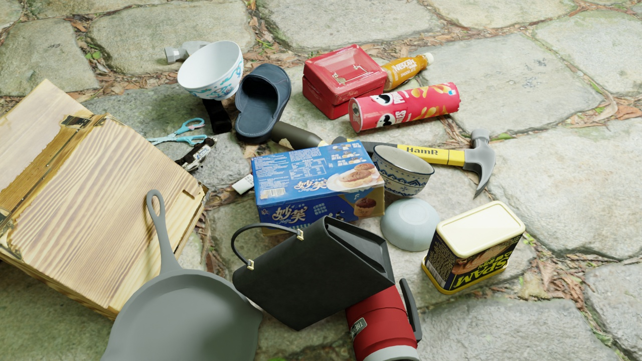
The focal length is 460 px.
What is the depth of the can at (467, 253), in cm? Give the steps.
Edges: (422, 268), (523, 222)
True size parallel to the image plane: about 17.3 cm
Size in the image = sqrt((523 - 422)^2 + (268 - 222)^2) = 111 px
Depth = focal length * true size / size in the image = 460 * 17.3 / 111 = 71.7 cm
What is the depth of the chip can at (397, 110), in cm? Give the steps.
Edges: (349, 116), (459, 96)
True size parallel to the image plane: about 24.1 cm
Size in the image = sqrt((459 - 349)^2 + (116 - 96)^2) = 112 px
Depth = focal length * true size / size in the image = 460 * 24.1 / 112 = 99.0 cm
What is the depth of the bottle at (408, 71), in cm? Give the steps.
Edges: (385, 83), (433, 59)
True size parallel to the image plane: about 12.8 cm
Size in the image = sqrt((433 - 385)^2 + (83 - 59)^2) = 54 px
Depth = focal length * true size / size in the image = 460 * 12.8 / 54 = 109.0 cm
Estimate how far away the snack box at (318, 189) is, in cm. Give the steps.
Edges: (255, 199), (383, 180)
True size parallel to the image plane: about 22.1 cm
Size in the image = sqrt((383 - 255)^2 + (199 - 180)^2) = 129 px
Depth = focal length * true size / size in the image = 460 * 22.1 / 129 = 78.8 cm
